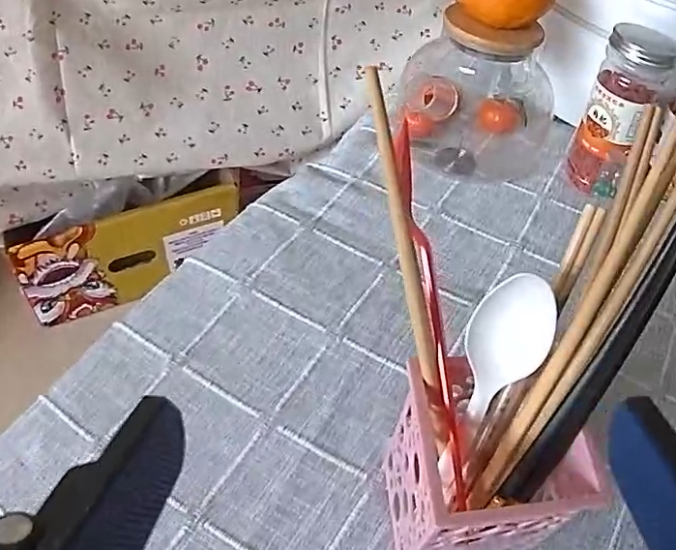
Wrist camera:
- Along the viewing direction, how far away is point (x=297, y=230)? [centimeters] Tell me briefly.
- Its depth is about 43.5 centimetres.
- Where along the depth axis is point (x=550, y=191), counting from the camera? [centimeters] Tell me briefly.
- Maybe 48.5 centimetres.
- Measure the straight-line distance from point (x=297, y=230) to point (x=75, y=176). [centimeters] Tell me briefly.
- Best guess: 29.2 centimetres.
